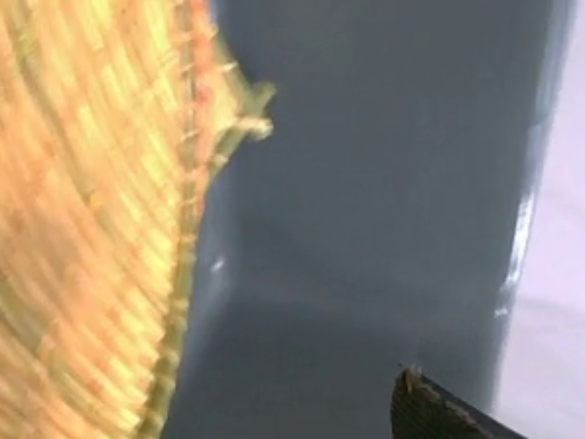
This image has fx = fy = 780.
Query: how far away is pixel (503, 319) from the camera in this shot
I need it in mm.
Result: Looks like 374 millimetres.
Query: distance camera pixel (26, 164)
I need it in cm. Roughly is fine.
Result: Depth: 16 centimetres.
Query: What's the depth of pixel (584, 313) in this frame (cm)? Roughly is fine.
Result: About 55 centimetres from the camera.
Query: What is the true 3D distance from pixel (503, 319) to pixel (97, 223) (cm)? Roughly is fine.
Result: Estimated: 24 centimetres.
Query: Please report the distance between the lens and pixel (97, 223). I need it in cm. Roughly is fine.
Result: Around 20 centimetres.
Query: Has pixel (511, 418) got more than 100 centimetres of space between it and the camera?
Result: Nope.
